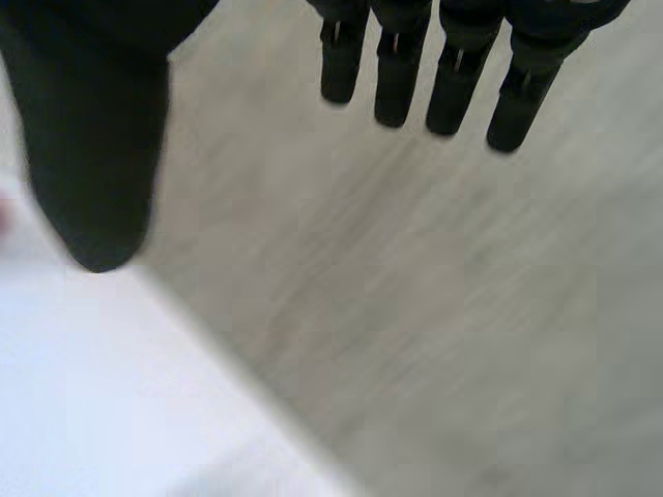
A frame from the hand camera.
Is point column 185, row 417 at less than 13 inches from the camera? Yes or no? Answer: No
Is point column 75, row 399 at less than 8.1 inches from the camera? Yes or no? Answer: No
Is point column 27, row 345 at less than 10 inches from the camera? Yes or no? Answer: No
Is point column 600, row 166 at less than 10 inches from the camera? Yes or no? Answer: No
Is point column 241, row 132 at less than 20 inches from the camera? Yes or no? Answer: No
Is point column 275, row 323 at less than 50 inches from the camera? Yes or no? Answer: Yes
